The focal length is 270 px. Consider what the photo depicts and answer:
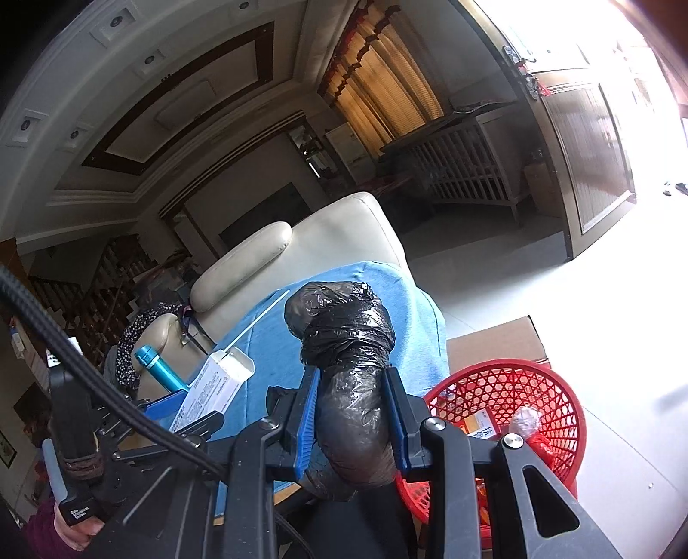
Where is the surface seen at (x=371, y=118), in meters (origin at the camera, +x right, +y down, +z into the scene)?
(0.337, -2.750, 3.216)

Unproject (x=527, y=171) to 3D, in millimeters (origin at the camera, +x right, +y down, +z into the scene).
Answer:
(1222, -898, 1331)

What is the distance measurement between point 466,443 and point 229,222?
492.6 centimetres

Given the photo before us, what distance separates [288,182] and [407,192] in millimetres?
2639

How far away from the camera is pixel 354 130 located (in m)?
3.890

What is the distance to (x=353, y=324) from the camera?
13.4 cm

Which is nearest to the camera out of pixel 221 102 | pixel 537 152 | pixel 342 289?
pixel 342 289

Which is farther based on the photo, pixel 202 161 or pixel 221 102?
pixel 202 161

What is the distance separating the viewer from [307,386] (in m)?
0.102

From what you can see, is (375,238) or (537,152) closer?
(375,238)

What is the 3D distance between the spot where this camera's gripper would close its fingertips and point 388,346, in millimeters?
24

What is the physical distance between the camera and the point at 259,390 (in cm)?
51.0

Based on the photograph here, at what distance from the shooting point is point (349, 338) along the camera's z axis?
129 mm

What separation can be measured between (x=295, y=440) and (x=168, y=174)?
494.1cm

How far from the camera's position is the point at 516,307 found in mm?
1062

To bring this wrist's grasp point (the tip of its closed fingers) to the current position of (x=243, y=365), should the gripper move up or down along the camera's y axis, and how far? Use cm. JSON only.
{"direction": "down", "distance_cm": 2.3}

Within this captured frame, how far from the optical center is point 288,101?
12.045 ft

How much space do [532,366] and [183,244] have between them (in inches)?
202.59

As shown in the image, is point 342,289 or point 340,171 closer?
point 342,289

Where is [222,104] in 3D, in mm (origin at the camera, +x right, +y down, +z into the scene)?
(-1857, -2946, 2749)

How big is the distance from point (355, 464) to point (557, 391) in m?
0.293

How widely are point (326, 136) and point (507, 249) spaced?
3.877 meters

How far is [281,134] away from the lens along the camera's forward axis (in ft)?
13.099

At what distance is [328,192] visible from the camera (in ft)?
14.838

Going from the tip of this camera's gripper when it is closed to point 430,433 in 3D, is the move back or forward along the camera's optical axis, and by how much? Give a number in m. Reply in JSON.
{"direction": "back", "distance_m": 0.056}

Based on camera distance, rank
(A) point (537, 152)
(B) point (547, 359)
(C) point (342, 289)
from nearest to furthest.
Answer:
(C) point (342, 289) → (B) point (547, 359) → (A) point (537, 152)

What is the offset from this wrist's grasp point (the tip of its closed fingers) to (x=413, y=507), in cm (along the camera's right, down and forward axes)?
(7.0, 18.6, 8.9)
